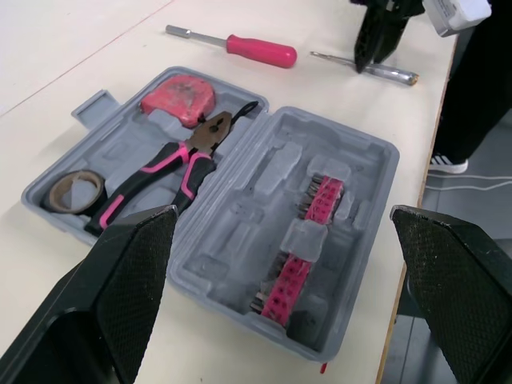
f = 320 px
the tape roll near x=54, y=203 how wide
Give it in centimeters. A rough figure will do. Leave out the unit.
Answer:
4
